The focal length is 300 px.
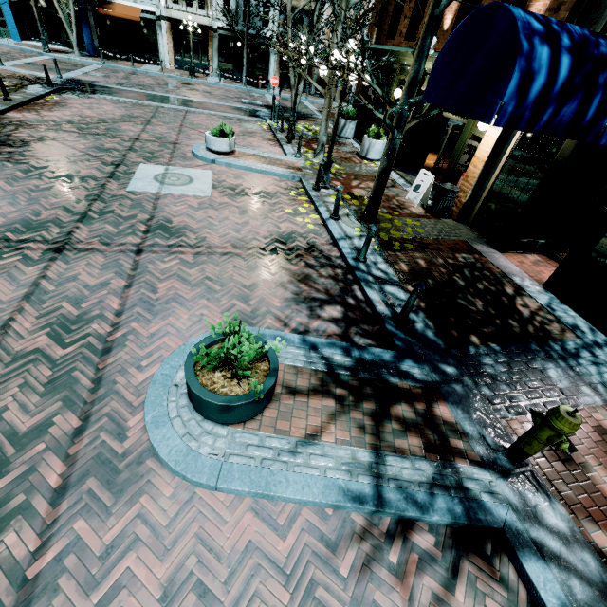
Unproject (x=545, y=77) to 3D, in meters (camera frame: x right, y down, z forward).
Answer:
(3.13, -2.92, 3.92)

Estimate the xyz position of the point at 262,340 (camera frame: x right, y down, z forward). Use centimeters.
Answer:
(-51, 45, 375)

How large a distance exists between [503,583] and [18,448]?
488 centimetres

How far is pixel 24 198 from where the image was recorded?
660 centimetres

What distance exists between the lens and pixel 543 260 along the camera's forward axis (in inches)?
333

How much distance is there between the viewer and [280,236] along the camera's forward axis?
23.7ft

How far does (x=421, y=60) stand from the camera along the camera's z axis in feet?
19.8

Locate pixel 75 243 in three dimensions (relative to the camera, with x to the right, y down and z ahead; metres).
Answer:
(-4.29, -1.13, 5.71)

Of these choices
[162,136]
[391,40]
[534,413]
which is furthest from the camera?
[391,40]

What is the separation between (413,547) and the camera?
295 cm

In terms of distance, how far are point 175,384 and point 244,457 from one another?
1232 mm

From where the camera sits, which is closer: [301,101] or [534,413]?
[534,413]

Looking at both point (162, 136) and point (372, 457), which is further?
point (162, 136)

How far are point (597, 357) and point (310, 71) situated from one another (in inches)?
1316

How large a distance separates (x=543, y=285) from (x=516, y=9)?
563 cm

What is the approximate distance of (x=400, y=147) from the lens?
12406mm

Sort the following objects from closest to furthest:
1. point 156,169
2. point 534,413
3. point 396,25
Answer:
point 534,413, point 156,169, point 396,25

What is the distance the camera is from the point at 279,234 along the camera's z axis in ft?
23.9

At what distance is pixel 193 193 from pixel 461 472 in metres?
8.35

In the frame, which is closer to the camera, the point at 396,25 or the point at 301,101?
the point at 396,25

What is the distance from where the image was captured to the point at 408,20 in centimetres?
1184

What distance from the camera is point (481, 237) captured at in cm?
889

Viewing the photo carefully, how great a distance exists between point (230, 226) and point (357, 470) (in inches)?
230
